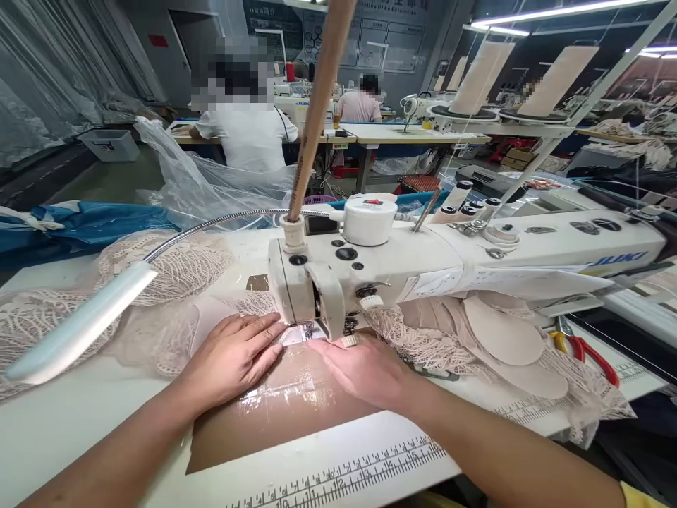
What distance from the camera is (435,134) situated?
1495mm

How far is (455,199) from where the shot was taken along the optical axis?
1.527 ft

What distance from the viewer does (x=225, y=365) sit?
23.9 cm

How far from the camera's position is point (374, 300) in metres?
0.146

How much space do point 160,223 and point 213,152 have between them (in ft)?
4.217

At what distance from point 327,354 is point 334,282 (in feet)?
0.662

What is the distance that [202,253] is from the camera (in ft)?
1.320

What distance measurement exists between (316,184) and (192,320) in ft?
6.163

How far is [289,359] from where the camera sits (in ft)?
0.954

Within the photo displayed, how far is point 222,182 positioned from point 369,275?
0.523 meters

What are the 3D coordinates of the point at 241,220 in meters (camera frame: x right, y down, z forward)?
(-0.212, -0.095, 0.478)

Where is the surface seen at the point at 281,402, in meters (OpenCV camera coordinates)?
(-0.067, 0.227, 0.253)

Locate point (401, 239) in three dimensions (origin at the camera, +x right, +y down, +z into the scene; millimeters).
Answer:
(55, -17, 192)

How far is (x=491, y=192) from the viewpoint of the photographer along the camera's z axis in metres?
0.667

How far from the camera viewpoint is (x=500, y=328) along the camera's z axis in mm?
304

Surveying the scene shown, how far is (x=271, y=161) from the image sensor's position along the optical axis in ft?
3.264
